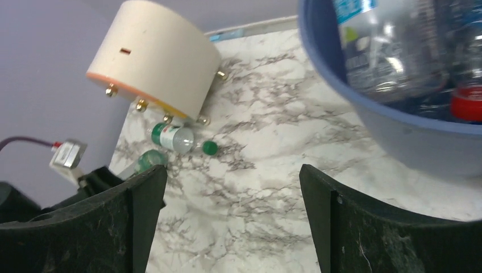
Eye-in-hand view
1. If you convert top-origin pixel y to y-up coordinates using y' = height - y, which has the larger y', the green cap located at (x=210, y=146) or the red cap located at (x=466, y=103)?
A. the red cap B. the green cap
A
2. If the image were wrongly displayed as its mirror image, which way would one look from the green cap located at (x=210, y=146) to find the red cap located at (x=466, y=103), left or right?
A. left B. right
A
3. A sideways reach starts at the red cap located at (x=466, y=103) and ends at the green cap located at (x=210, y=146). Which image direction is that, left or right?
A. right B. left
B
